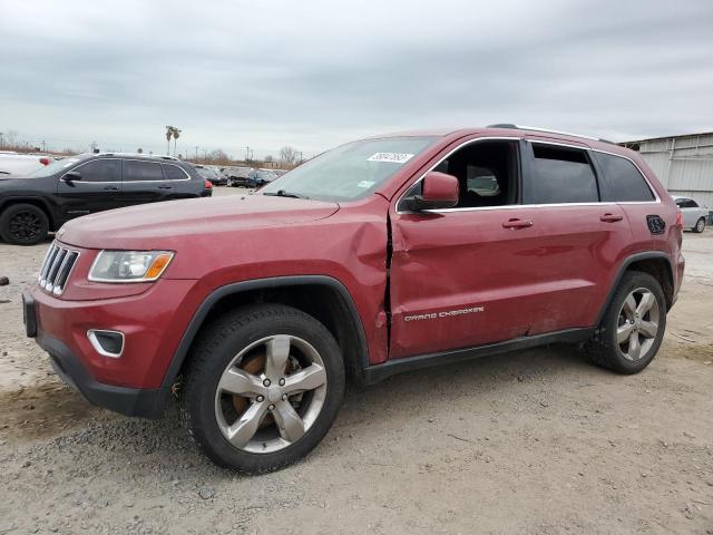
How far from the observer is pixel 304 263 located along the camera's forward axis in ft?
8.84

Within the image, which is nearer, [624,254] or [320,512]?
[320,512]

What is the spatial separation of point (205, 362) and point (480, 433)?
1.72m

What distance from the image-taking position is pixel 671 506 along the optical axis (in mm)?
2613

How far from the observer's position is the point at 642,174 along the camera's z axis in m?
4.50

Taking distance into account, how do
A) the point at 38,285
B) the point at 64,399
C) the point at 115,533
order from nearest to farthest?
the point at 115,533
the point at 38,285
the point at 64,399

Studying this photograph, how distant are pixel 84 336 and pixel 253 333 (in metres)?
0.73

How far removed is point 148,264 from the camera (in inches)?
95.4

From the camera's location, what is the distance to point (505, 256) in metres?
3.43

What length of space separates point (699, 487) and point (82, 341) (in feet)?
10.0

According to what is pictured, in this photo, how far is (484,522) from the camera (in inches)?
96.3

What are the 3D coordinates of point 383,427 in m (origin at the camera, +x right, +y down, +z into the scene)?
(0.16, 0.96, 3.33)

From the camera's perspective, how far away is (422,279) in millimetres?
3076

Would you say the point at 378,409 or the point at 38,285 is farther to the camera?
the point at 378,409

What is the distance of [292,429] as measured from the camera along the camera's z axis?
109 inches

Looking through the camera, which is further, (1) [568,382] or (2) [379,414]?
(1) [568,382]

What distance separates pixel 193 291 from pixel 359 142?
2.07 meters

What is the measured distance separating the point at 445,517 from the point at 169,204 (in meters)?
2.22

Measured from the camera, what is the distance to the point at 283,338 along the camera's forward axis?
105 inches

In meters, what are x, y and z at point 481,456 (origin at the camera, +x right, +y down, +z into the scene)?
(0.69, 1.03, 3.02)

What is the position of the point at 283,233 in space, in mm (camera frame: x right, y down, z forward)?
(-355, -165, 2691)

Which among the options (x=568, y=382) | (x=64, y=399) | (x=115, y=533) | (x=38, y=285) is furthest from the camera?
(x=568, y=382)

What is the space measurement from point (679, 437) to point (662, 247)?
1.65m
